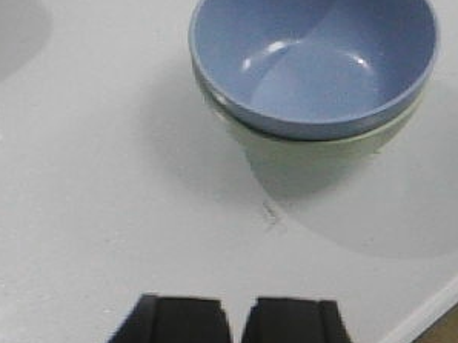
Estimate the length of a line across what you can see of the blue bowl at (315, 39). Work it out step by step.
True size ≈ 13.1 cm
Opposite edges: (189, 44), (435, 44)
Apparent size = 435 - 189 = 246 px
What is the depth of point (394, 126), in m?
0.39
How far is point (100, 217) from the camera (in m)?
0.43
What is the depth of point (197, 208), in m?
0.43
